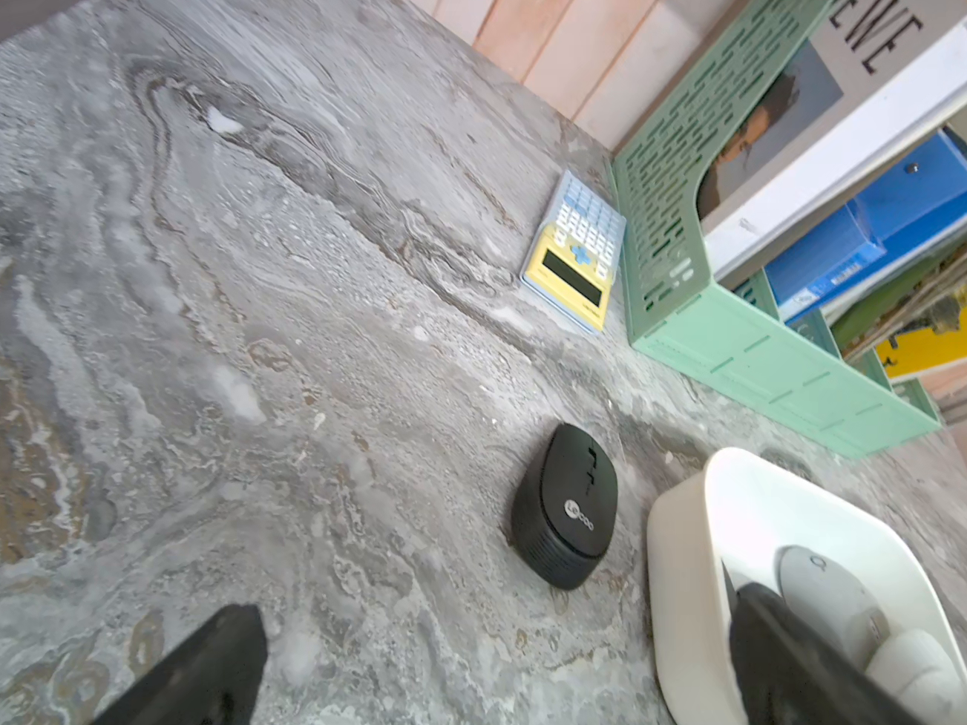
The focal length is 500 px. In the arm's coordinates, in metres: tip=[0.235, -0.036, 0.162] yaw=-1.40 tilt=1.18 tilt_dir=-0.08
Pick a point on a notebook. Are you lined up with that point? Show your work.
Notebook: at (893, 33)
Going straight down, the gripper lands at: (306, 679)
Error right in the image ≈ 0.231 m
Error up in the image ≈ 0.305 m
Image right, in the arm's axes = (cos(yaw), sin(yaw)) = (cos(-1.40), sin(-1.40)) = (0.170, -0.985)
Image up, in the arm's axes = (-sin(yaw), cos(yaw)) = (0.985, 0.170)
Move = error right × image right + error up × image up = 0.231 × (0.170, -0.985) + 0.305 × (0.985, 0.170) = (0.340, -0.176) m
Target = tip + move = (0.235, -0.036) + (0.340, -0.176) = (0.575, -0.212) m
Distance to move = √(0.340² + (-0.176)²) = 0.383 m
Lined up (within 0.02 m)? 0.383 ≥ 0.02, so no
